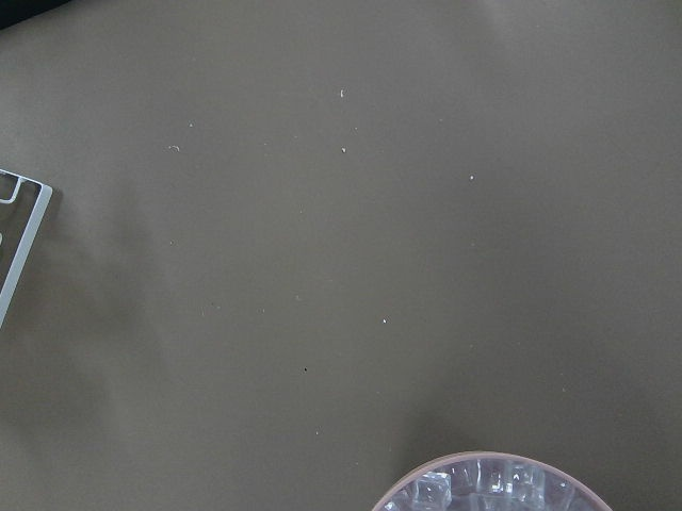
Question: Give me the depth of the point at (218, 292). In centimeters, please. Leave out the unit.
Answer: 44.8

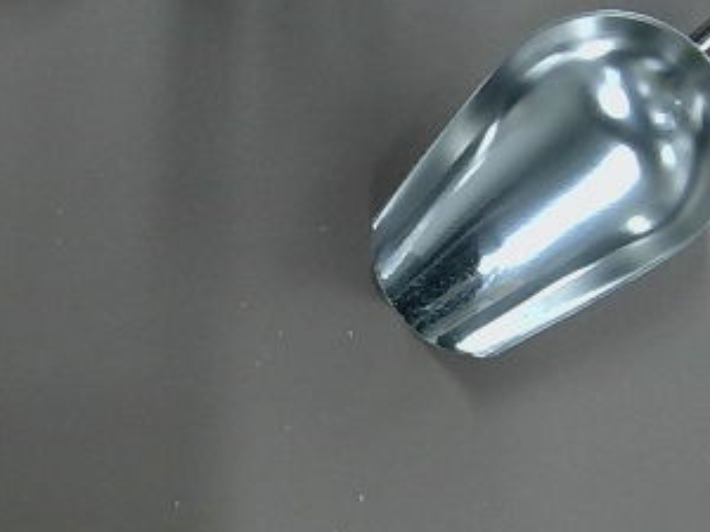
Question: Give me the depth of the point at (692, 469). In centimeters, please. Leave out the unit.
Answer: 43.0

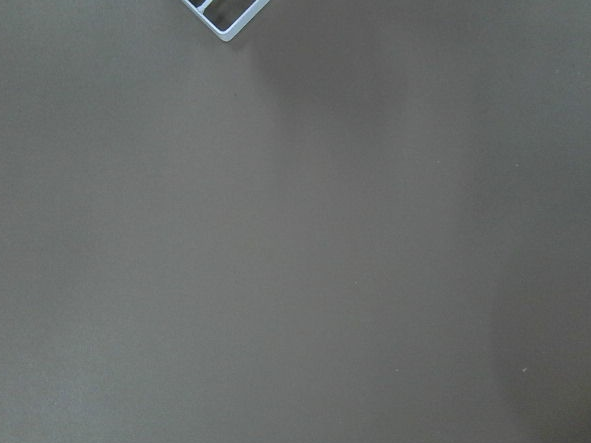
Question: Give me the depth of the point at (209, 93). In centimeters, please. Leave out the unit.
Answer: 33.4

